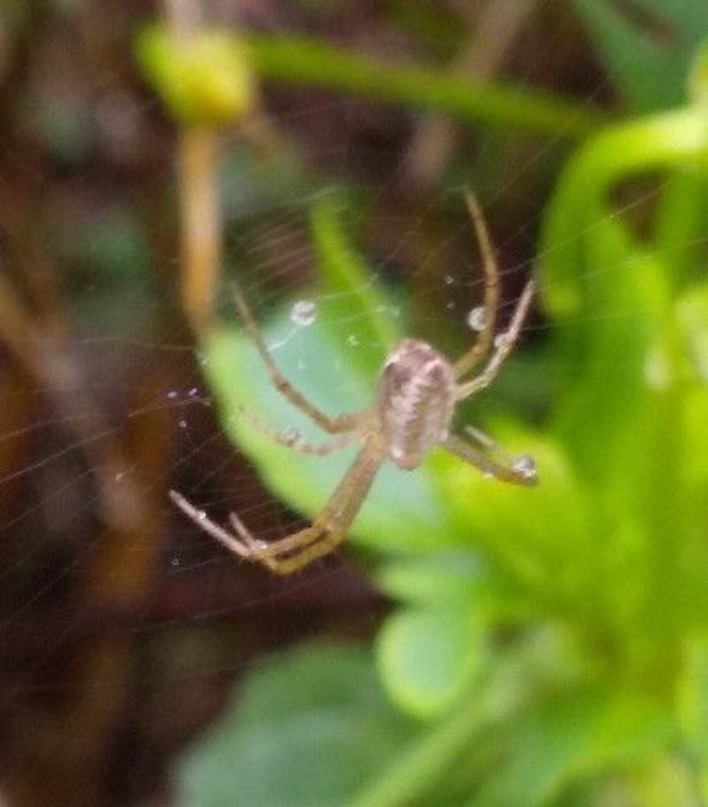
The point at x=66, y=278 is at a depth of 12.1 cm.
The spider seen at x=386, y=425 lies at roughly 9.8 cm from the camera.
Comparing how far the point at x=569, y=586 and the point at x=15, y=416 are from the camera, the farther is the point at x=15, y=416.
The camera is separated from the point at x=376, y=522 by 9.6 cm.
